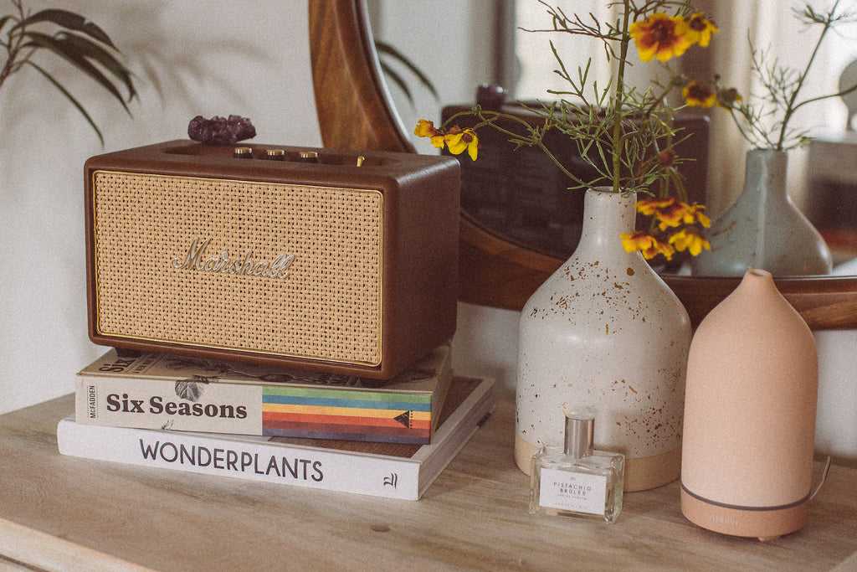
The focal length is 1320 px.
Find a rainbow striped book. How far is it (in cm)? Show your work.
Position in the image: (262, 398)
Edge pixels: (77, 393), (442, 403)
Size in the image = √((442 − 77)² + (403 − 393)²) = 365 px
Physical size ≈ 27.6 cm
Depth = focal length × physical size / size in the image = 1320 × 27.6 / 365 = 99.8 cm
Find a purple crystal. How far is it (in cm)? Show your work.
Position in the image: (220, 130)
Edge pixels: (187, 130), (255, 130)
Size in the image = 255 − 187 = 68 px
Physical size ≈ 5.7 cm
Depth = focal length × physical size / size in the image = 1320 × 5.7 / 68 = 110.6 cm
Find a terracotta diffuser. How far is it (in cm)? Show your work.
Position in the image: (751, 416)
Edge pixels: (743, 534), (756, 270)
Size in the image = √((756 − 743)² + (534 − 270)²) = 264 px
Physical size ≈ 17.9 cm
Depth = focal length × physical size / size in the image = 1320 × 17.9 / 264 = 89.5 cm
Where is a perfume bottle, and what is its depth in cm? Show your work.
Position in the image: (577, 475)
Edge pixels: (574, 412), (578, 516)
Size in the image = √((578 − 574)² + (516 − 412)²) = 104 px
Physical size ≈ 7.3 cm
Depth = focal length × physical size / size in the image = 1320 × 7.3 / 104 = 92.7 cm
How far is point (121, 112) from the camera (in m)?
1.458
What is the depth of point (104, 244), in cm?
102.9
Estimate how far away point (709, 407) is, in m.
0.899
